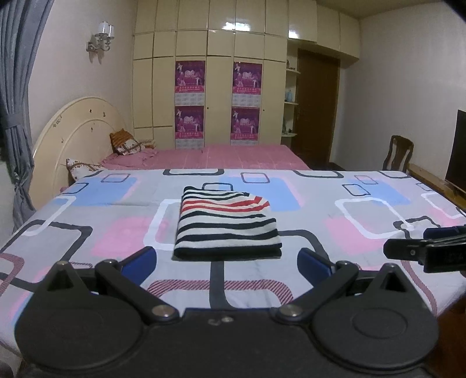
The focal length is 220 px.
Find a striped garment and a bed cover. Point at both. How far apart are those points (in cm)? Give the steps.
Striped garment: pixel (220, 225), depth ≈ 44.6 cm
Bed cover: pixel (343, 215), depth ≈ 59.6 cm
Gap across the image ≈ 36.7 cm
Depth gap = 59.6 - 44.6 = 15.0 cm
Straight-line distance = sqrt(gap across the image^2 + depth gap^2) = sqrt(36.7^2 + 15.0^2) = 39.6 cm
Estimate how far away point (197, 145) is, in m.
2.875
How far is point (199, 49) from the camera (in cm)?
230.3
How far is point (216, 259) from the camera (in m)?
0.411
